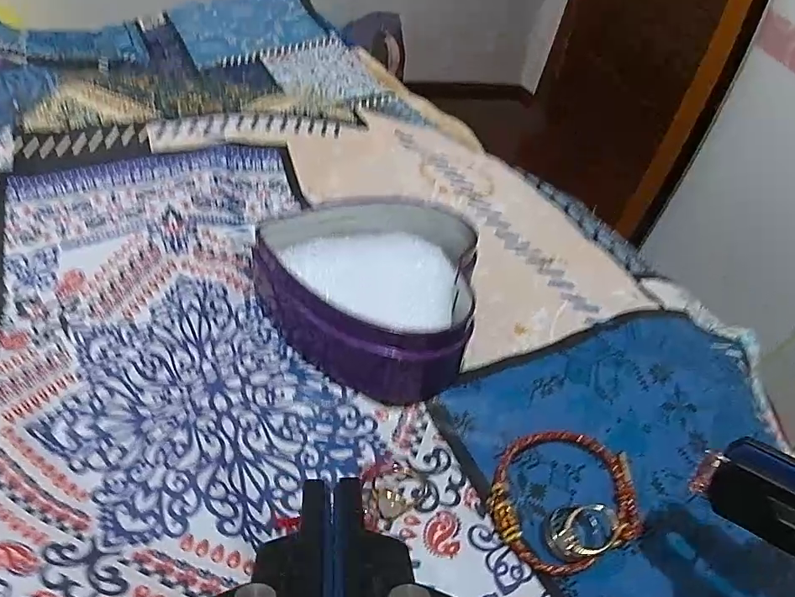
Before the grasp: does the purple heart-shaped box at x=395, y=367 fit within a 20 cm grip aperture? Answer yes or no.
Yes
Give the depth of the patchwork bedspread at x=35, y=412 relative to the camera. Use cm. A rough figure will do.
17
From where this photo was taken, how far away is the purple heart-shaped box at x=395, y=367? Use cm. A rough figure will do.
18
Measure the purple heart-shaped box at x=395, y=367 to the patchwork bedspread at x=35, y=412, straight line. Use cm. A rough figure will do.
13
